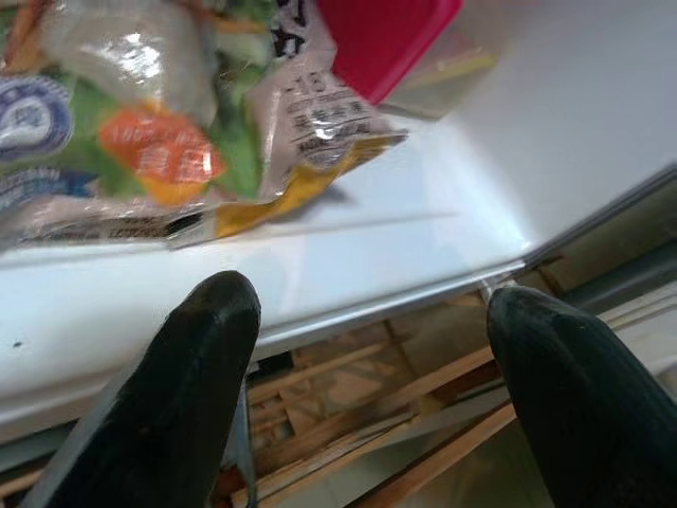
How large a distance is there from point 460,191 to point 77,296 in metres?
0.174

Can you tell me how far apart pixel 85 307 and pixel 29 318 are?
12 mm

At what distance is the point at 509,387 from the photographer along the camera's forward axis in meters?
0.093

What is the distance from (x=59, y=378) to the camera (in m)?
0.103

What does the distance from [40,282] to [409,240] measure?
12.9 centimetres

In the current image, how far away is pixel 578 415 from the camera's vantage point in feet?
0.219

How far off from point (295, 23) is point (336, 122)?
0.055 metres

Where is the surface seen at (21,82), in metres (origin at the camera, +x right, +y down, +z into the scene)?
(-0.072, -0.039, 0.095)

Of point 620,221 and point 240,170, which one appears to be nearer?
point 240,170

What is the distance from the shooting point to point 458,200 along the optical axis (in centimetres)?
21.3

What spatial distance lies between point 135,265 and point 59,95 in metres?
0.047

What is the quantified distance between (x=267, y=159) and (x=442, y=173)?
0.389 ft

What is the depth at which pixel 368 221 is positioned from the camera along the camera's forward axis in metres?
0.173

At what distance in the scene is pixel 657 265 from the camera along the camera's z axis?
189 mm

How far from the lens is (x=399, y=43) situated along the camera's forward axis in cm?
16.3

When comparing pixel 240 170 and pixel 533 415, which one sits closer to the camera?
pixel 533 415

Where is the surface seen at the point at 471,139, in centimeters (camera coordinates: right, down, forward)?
(6.9, -6.2, 23.1)

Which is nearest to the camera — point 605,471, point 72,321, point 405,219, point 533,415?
point 605,471

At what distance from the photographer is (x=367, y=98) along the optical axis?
179 mm

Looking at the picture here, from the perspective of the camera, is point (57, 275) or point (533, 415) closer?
point (533, 415)

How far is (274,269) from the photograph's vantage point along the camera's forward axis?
0.140 m

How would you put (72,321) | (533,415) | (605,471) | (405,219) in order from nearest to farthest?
(605,471) → (533,415) → (72,321) → (405,219)

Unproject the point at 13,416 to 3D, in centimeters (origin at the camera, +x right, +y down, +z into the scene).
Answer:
(-7.7, 3.8, 9.8)
